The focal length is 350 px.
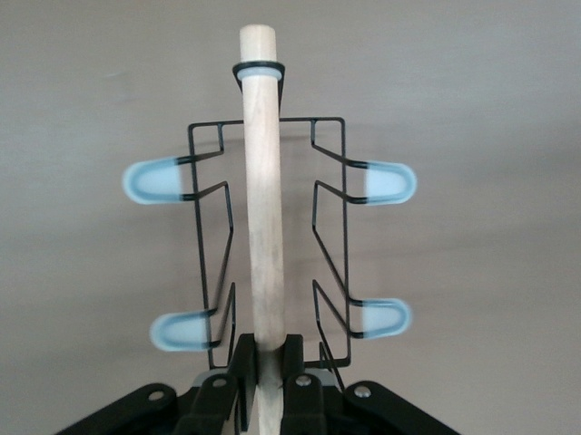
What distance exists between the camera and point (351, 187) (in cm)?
38.1

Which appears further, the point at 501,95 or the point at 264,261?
the point at 501,95

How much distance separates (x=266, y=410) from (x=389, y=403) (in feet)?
0.223

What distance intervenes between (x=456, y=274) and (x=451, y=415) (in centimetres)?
18.6

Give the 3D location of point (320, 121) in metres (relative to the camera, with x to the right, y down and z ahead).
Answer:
(0.029, -0.104, 0.368)

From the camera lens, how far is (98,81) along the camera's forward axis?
1.183 feet

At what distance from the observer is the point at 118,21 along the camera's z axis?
349 millimetres

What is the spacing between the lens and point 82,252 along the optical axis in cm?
39.7

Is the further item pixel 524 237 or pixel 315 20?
pixel 524 237

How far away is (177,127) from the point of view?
0.369 m

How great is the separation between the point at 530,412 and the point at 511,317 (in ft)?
0.435

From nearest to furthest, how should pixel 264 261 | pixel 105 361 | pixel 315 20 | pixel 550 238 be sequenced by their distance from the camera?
1. pixel 264 261
2. pixel 315 20
3. pixel 550 238
4. pixel 105 361

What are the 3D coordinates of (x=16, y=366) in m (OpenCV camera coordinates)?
(-0.337, 0.177, 0.426)

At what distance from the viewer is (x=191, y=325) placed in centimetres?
16.6

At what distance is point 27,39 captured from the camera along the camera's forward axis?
0.353 meters

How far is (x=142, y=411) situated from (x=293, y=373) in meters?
0.050

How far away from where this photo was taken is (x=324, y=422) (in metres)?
0.091

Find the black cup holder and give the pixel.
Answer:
(344, 172)
